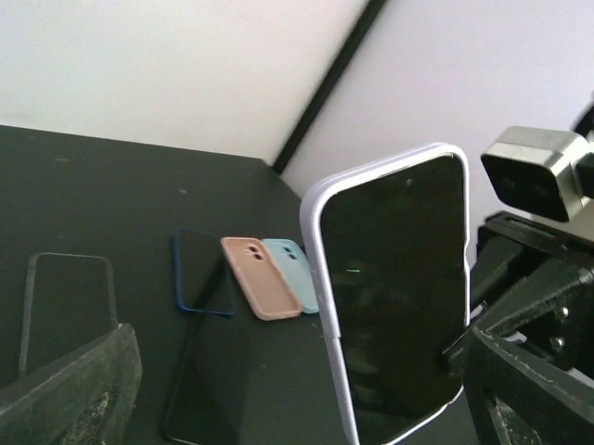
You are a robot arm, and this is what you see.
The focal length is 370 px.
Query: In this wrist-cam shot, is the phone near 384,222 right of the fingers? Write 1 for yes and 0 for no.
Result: 1
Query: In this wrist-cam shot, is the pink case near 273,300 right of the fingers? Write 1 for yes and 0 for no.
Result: 0
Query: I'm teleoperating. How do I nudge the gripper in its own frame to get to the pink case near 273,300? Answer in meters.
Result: 0.040 m left / 0.245 m down / 0.342 m forward.
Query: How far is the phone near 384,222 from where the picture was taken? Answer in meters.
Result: 0.145 m.
